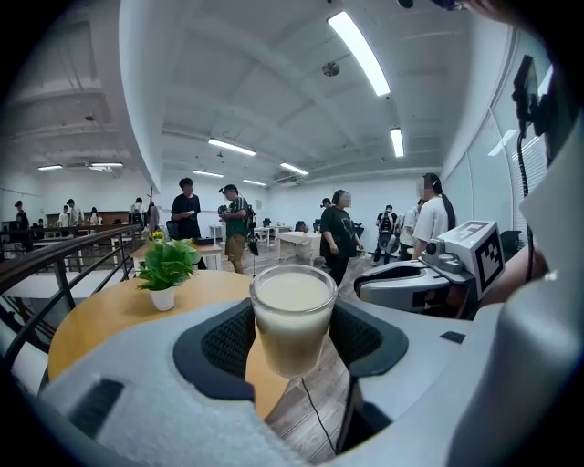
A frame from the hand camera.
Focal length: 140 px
Which is the far one, the surface at x=333, y=128 or the surface at x=167, y=201? Reply in plain English. Answer: Of the two, the surface at x=333, y=128 and the surface at x=167, y=201, the farther is the surface at x=167, y=201.
Length of the straight line joining the surface at x=333, y=128 and the surface at x=386, y=293? Reply in plain English. Answer: The real-world distance between the surface at x=333, y=128 and the surface at x=386, y=293 is approximately 4.42 m.
Work out how much farther the surface at x=410, y=146 lies from the camera than the surface at x=386, y=293 does. Reply in plain English. Answer: From the camera, the surface at x=410, y=146 is more distant than the surface at x=386, y=293 by 2.82 m.
Depth estimate for the surface at x=310, y=208, please. Reply in plain English. Answer: Seen from the camera, the surface at x=310, y=208 lies at a depth of 6.00 m.
Measure the straight-line distance from the surface at x=335, y=181 to the surface at x=310, y=208. Reply in plain English. Answer: A string stretched from the surface at x=335, y=181 to the surface at x=310, y=208 would measure 1.57 m.
